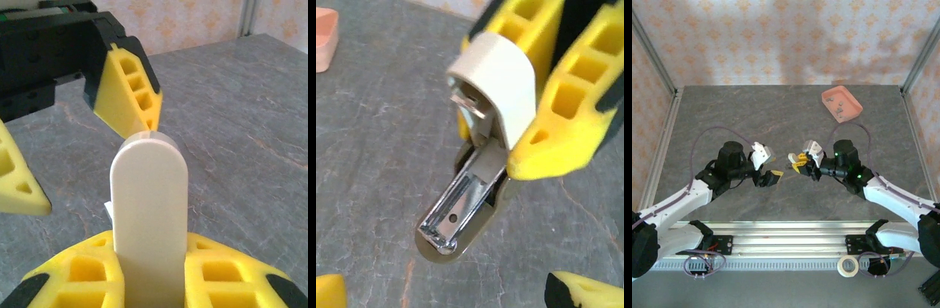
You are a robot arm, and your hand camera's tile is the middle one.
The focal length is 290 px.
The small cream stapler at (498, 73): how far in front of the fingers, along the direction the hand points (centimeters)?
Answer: 1.1
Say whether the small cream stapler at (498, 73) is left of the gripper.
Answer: no
